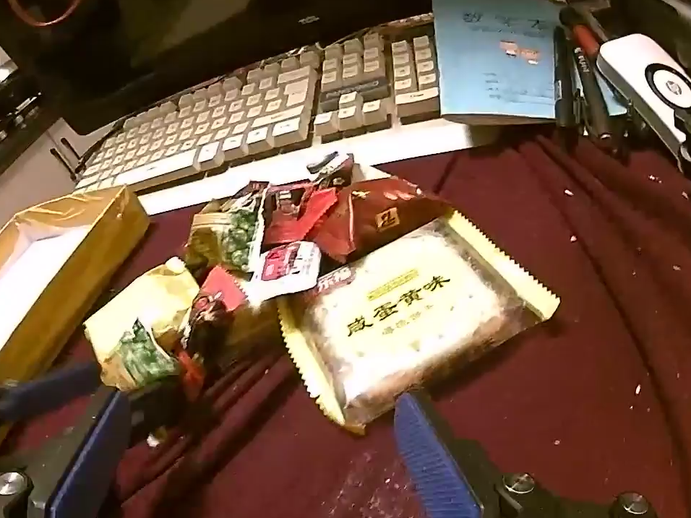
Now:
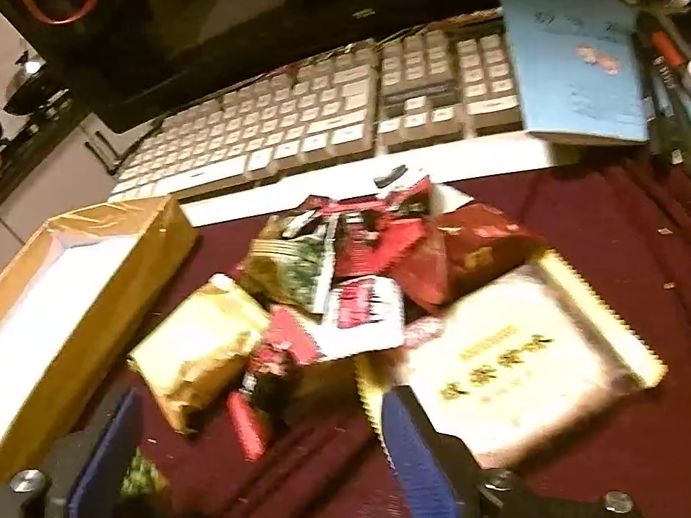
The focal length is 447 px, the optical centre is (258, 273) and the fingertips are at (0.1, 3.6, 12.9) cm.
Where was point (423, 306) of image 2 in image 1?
[337, 259]
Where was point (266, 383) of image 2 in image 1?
[200, 329]
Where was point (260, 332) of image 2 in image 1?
[198, 292]
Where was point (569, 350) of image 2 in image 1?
[466, 287]
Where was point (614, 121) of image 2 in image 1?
[526, 102]
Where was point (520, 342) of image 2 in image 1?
[420, 283]
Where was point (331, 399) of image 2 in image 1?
[261, 345]
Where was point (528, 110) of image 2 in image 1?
[444, 96]
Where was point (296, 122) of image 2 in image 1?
[242, 118]
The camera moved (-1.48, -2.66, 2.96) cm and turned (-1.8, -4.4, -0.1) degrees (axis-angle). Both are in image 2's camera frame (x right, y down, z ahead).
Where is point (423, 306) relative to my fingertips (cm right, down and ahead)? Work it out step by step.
Match in image 1: (337, 259)
Lens distortion: small
With the camera's turn undone = (337, 259) rotated by (1.8, 4.4, 0.1) degrees = (373, 245)
Shift in y = 245 - 306 = -61 px
Pixels from centre = 245 - 273 = -28 px
Depth = (focal length · move down - pixels from centre · move ahead) / shift = (447 · (-2.66) - (-28) · 2.96) / (-61) = (-1189.02 - (-82.88)) / (-61) = -1106.14 / (-61) = 18.1 cm
Right of the camera ≈ 7.1 cm
Down from the camera ≈ 1.4 cm
From the fingertips = (right, down, depth) - fingertips = (7.1, 1.4, 18.1) - (0.1, 3.6, 12.9) = (7.0, -2.2, 5.2) cm
Between the fingers? no
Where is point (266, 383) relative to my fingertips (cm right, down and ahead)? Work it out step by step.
Match in image 1: (200, 329)
Lens distortion: small
With the camera's turn undone = (200, 329) rotated by (1.8, 4.4, 0.1) degrees = (235, 314)
Shift in y = 314 - 383 = -69 px
Pixels from centre = 314 - 273 = 41 px
Depth = (focal length · move down - pixels from centre · move ahead) / shift = (447 · (-2.66) - 41 · 2.96) / (-69) = (-1189.02 - 121.36) / (-69) = -1310.38 / (-69) = 19.0 cm
Right of the camera = (x - centre x) · depth / focal length = (266 - 258) · 19.0 / 447 = 0.3 cm
Down from the camera = (y - centre y) · depth / focal length = (383 - 273) · 19.0 / 447 = 4.7 cm
From the fingertips = (right, down, depth) - fingertips = (0.3, 4.7, 19.0) - (0.1, 3.6, 12.9) = (0.2, 1.1, 6.1) cm
Between the fingers? no
